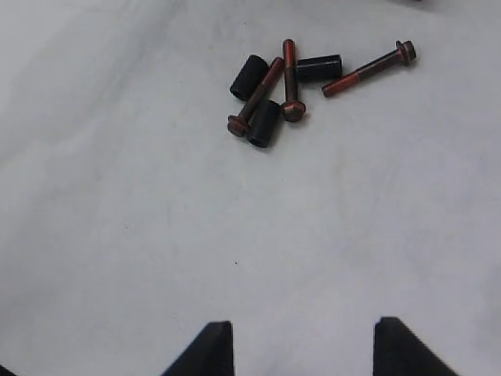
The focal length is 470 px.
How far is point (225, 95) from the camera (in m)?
0.377
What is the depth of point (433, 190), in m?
0.323
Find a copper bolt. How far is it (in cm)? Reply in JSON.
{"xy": [404, 54], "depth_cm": 34.4}
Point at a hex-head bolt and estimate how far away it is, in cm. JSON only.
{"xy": [237, 123], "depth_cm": 35.1}
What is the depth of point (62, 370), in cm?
34.3
